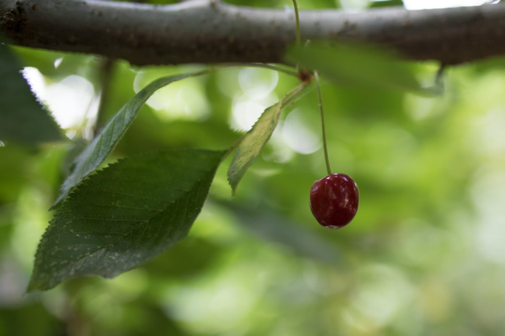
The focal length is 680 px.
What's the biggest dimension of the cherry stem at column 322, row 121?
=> Approximately 38 mm
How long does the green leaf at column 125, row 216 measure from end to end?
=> Approximately 83 mm
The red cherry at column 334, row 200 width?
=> Approximately 18 mm
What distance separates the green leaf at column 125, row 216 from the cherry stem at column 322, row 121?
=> Approximately 78 mm
